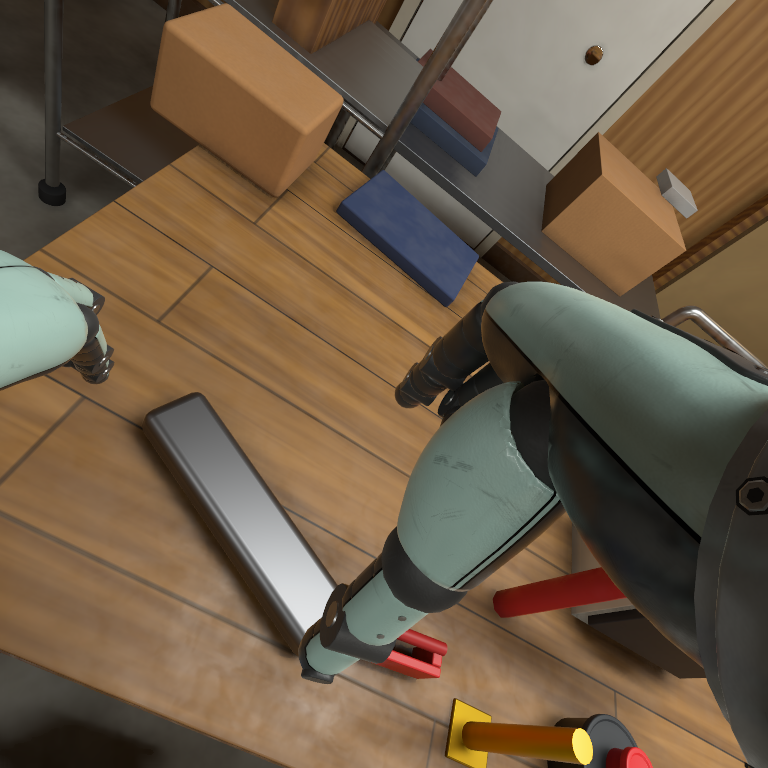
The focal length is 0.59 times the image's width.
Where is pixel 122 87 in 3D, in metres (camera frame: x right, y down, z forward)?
(-1.044, -1.184, 1.859)

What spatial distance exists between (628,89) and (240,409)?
7.425 feet

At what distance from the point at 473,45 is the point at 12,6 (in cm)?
181.3

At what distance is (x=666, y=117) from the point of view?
2.132m

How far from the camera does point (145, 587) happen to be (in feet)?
1.437

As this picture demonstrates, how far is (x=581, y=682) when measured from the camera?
64.9 centimetres

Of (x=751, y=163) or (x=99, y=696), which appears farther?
(x=751, y=163)

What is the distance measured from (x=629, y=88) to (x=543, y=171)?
65.2 centimetres

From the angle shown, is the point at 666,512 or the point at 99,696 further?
the point at 99,696

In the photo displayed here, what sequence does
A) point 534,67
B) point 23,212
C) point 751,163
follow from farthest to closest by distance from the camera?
point 751,163
point 534,67
point 23,212

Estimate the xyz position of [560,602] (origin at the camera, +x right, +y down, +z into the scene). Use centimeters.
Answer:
(21.0, 26.0, 55.3)

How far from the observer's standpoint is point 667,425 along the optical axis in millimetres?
62

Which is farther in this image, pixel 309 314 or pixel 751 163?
pixel 751 163

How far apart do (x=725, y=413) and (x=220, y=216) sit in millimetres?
768

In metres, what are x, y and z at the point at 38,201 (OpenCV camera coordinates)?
(-1.062, -0.561, 1.430)

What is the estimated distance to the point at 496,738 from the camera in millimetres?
480

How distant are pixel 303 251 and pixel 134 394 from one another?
1.238 feet

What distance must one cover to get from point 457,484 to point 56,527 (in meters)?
0.471

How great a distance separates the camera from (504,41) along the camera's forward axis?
6.498 feet

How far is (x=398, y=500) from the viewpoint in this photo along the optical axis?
0.636 metres

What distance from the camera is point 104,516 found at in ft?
1.471

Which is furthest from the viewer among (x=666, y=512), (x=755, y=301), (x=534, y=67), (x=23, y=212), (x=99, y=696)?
(x=755, y=301)

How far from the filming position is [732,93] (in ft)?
6.592
